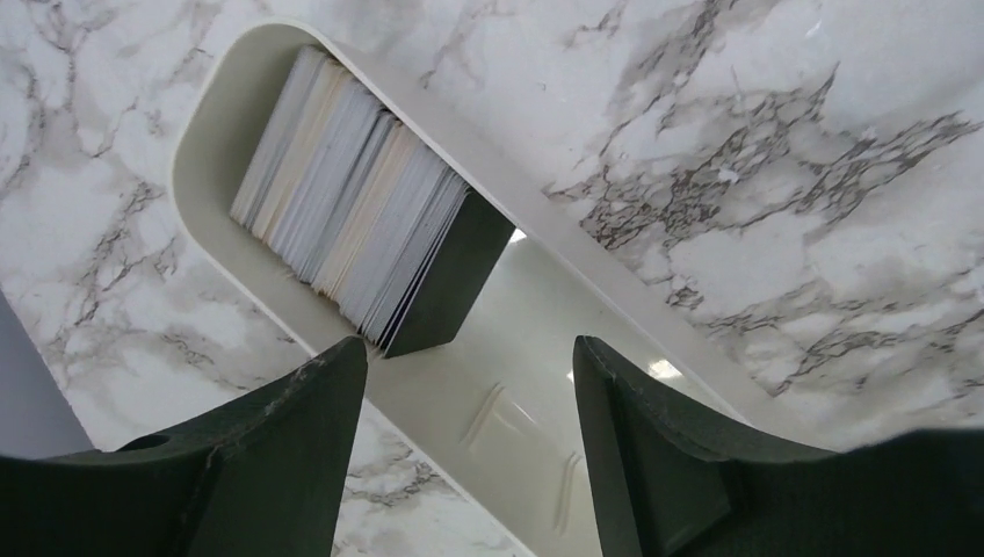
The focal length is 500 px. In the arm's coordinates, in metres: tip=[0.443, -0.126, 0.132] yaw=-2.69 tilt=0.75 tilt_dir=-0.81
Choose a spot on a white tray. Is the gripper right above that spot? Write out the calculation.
White tray: pixel (472, 395)
Where the gripper would land: (538, 287)
Gap right in the picture ≈ -0.029 m
Gap up in the picture ≈ -0.054 m
Picture right, in the arm's axes = (cos(yaw), sin(yaw)) = (cos(-2.69), sin(-2.69)) = (-0.900, -0.436)
Picture up, in the arm's axes = (-sin(yaw), cos(yaw)) = (0.436, -0.900)
Move = gap right × picture right + gap up × picture up = -0.029 × (-0.900, -0.436) + (-0.054) × (0.436, -0.900) = (0.003, 0.061) m
New position = tip + move = (0.443, -0.126) + (0.003, 0.061) = (0.446, -0.065) m
Distance to move = √(0.003² + 0.061²) = 0.061 m
Lined up (within 0.02 m)? 0.061 ≥ 0.02, so no
